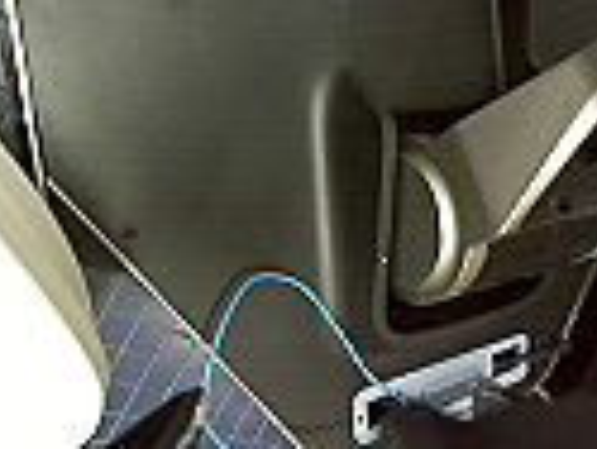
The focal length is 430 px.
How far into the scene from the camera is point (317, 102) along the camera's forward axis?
0.314 m

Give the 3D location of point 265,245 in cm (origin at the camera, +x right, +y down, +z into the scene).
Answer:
(-2.5, 1.6, 31.3)

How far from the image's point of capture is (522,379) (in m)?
0.476

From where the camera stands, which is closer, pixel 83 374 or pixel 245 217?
pixel 83 374

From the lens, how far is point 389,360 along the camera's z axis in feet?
1.267

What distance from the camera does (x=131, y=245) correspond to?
26.9 cm

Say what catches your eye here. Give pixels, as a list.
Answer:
- blue cable [269,274]

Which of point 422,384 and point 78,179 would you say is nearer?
point 78,179

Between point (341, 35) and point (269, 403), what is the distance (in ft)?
0.933

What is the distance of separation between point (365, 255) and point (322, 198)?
0.054 m

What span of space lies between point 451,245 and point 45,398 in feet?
0.781

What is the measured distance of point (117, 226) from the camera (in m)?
0.264

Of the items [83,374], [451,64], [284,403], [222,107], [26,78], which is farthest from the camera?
[451,64]

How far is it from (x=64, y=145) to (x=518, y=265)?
309 mm

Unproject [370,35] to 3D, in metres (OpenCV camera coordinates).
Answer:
(0.059, -0.157, 0.365)

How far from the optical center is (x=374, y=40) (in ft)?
1.208

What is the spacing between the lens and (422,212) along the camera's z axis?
29.7 cm

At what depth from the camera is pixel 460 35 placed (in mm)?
409
